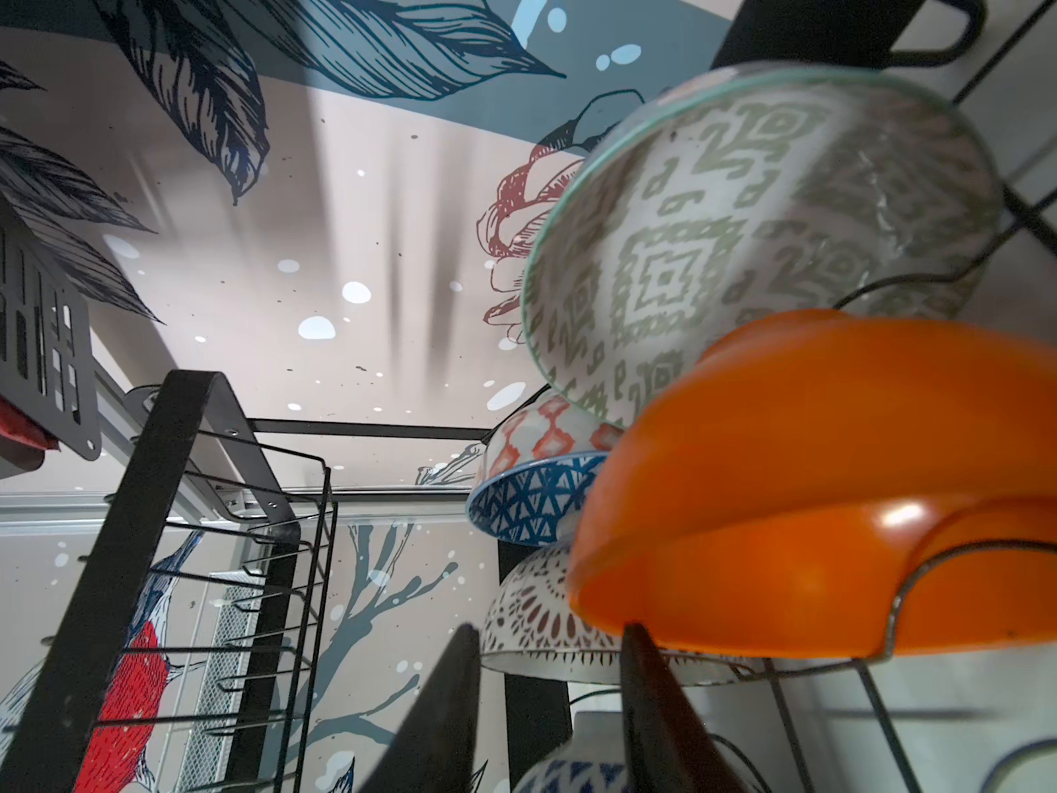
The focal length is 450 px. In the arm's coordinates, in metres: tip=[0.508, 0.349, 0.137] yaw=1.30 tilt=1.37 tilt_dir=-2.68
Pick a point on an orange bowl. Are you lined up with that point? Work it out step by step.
Orange bowl: at (849, 444)
Where the gripper would land, going straight down: (887, 631)
Error right in the image ~ 0.059 m, ignoring height (the point only appears left of the landing spot because of the viewpoint)
Error up in the image ~ 0.029 m
Image right, in the arm's axes = (cos(yaw), sin(yaw)) = (cos(1.30), sin(1.30)) = (0.267, 0.964)
Image up, in the arm's axes = (-sin(yaw), cos(yaw)) = (-0.964, 0.267)
Move = error right * image right + error up * image up = 0.059 * (0.267, 0.964) + 0.029 * (-0.964, 0.267) = (-0.012, 0.065) m
Target = tip + move = (0.508, 0.349) + (-0.012, 0.065) = (0.496, 0.414) m
Length of the move = sqrt((-0.012)**2 + 0.065**2) = 0.066 m
Lined up (within 0.02 m)? 0.066 >= 0.02, so no
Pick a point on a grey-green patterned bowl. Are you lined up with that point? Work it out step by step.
Grey-green patterned bowl: at (783, 186)
Where the gripper would land, going straight down: (887, 631)
Error right in the image ~ 0.017 m, ignoring height (the point only appears left of the landing spot because of the viewpoint)
Error up in the image ~ 0.120 m
Image right, in the arm's axes = (cos(yaw), sin(yaw)) = (cos(1.30), sin(1.30)) = (0.267, 0.964)
Image up, in the arm's axes = (-sin(yaw), cos(yaw)) = (-0.964, 0.267)
Move = error right * image right + error up * image up = 0.017 * (0.267, 0.964) + 0.120 * (-0.964, 0.267) = (-0.111, 0.048) m
Target = tip + move = (0.508, 0.349) + (-0.111, 0.048) = (0.397, 0.397) m
Length of the move = sqrt((-0.111)**2 + 0.048**2) = 0.121 m
Lined up (within 0.02 m)? 0.121 >= 0.02, so no
